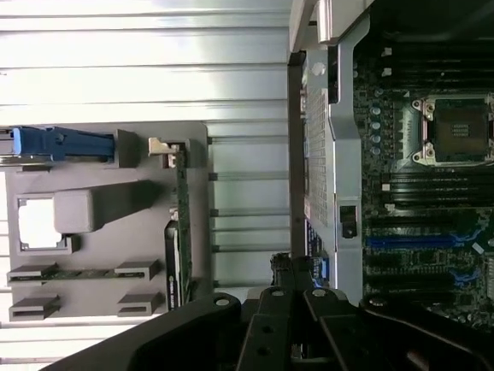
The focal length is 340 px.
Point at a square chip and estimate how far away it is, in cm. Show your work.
Position in the image: (460, 122)
Endpoints: (460, 100), (460, 161)
Size in pixels = 161 − 100 = 61 px
True size ≈ 6.4 cm
Distance = focal length × true size / size in pixels = 340 × 6.4 / 61 = 35.7 cm
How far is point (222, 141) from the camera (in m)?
0.37
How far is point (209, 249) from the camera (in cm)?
36.5
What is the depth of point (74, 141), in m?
0.26
